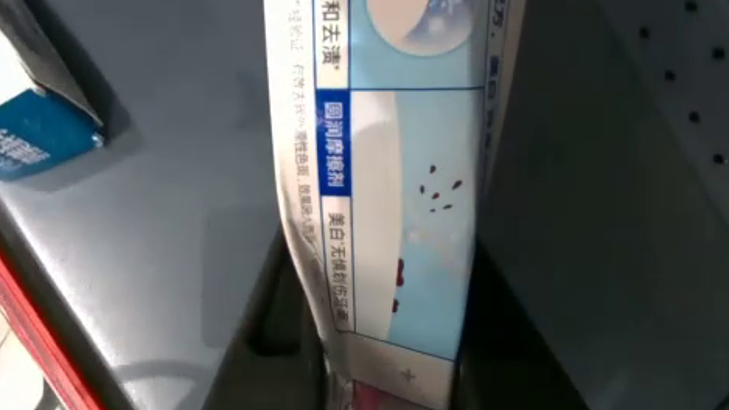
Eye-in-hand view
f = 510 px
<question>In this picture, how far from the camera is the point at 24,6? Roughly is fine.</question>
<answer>18 centimeters</answer>
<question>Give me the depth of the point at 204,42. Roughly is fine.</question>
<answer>21 centimeters</answer>
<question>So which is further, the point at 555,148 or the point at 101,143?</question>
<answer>the point at 555,148</answer>
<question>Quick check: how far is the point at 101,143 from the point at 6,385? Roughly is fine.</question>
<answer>74 centimeters</answer>
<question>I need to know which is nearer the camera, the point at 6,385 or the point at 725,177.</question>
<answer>the point at 725,177</answer>
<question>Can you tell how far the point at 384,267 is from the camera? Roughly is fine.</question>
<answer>8 centimeters</answer>
